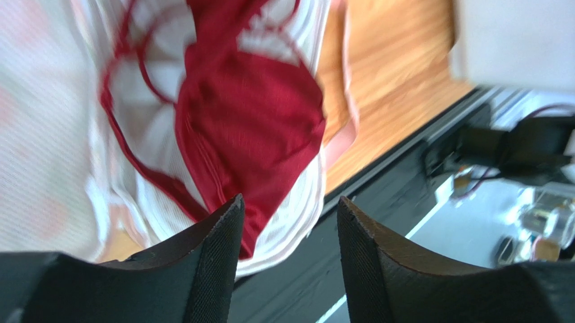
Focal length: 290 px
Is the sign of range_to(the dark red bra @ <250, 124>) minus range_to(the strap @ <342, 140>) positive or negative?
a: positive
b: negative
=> b
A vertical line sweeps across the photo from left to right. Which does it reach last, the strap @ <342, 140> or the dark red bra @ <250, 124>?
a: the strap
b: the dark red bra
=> a
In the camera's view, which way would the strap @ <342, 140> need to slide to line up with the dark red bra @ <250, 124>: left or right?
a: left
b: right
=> a
